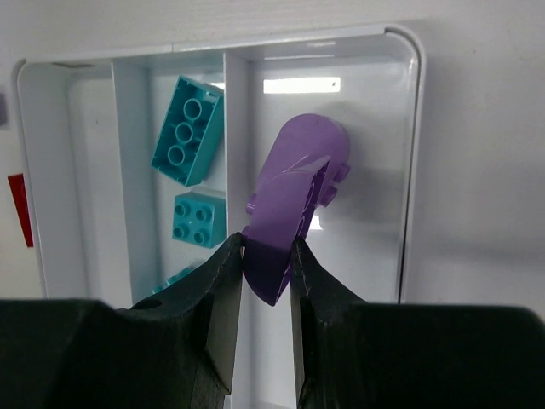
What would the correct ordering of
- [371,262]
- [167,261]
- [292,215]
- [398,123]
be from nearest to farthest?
[292,215], [398,123], [371,262], [167,261]

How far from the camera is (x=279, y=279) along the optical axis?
14.3 cm

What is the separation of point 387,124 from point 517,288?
0.406 ft

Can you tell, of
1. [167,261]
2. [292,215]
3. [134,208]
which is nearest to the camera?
[292,215]

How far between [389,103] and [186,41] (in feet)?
0.479

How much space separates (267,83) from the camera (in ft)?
0.707

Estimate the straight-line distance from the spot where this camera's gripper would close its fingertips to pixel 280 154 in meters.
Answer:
0.048

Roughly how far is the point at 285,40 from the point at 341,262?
139mm

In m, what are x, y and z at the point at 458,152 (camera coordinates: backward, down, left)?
(-0.193, -0.029, -0.104)

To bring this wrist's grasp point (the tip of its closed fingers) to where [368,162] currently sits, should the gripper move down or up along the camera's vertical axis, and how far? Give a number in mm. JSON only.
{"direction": "up", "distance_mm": 43}

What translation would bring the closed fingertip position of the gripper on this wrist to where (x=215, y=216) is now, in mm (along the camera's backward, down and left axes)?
(-76, -9, 38)

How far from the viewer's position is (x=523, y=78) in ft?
0.580

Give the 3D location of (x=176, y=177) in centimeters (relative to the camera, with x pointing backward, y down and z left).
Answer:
(-22.1, -1.6, 6.8)

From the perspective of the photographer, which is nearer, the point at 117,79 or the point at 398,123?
the point at 398,123

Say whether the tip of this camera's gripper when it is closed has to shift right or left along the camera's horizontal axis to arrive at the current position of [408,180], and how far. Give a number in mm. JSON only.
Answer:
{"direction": "right", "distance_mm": 73}

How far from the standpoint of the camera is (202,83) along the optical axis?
0.733 ft

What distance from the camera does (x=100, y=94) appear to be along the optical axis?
25.6 cm

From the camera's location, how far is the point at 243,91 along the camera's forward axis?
0.695 feet

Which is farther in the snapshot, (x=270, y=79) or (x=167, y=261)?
(x=167, y=261)

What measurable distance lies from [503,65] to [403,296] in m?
0.136

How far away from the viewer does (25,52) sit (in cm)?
27.8

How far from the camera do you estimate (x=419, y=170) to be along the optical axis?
0.201 m

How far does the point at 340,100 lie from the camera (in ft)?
0.670

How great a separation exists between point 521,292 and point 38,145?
34.2 cm

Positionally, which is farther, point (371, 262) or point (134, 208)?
point (134, 208)

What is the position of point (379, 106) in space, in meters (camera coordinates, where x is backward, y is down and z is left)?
(-0.198, -0.057, -0.060)

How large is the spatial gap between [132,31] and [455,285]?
28.3 centimetres
